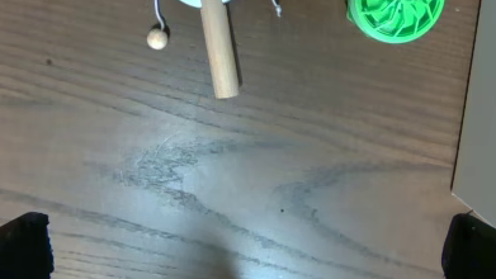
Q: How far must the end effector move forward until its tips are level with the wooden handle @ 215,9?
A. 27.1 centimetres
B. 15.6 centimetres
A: B
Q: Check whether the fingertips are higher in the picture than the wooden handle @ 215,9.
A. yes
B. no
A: B
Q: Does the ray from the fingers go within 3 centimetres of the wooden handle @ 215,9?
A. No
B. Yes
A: B
